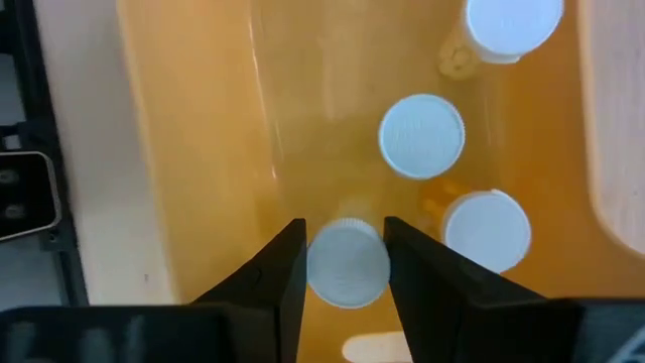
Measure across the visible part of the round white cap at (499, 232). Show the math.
True size ~ 2.6 cm
Endpoints: (451, 206), (527, 248)
Size in the image = sqrt((527 - 451)**2 + (248 - 206)**2) = 87 px
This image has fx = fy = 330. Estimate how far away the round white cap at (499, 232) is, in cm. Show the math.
Distance from the camera = focal length * true size / size in the image = 330 * 2.6 / 87 = 9.9 cm
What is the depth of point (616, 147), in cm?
15.0
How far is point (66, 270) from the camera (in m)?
0.20
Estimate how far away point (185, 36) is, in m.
0.12
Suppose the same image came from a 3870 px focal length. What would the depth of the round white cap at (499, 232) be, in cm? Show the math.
Distance from the camera = focal length * true size / size in the image = 3870 * 2.6 / 87 = 115.7 cm
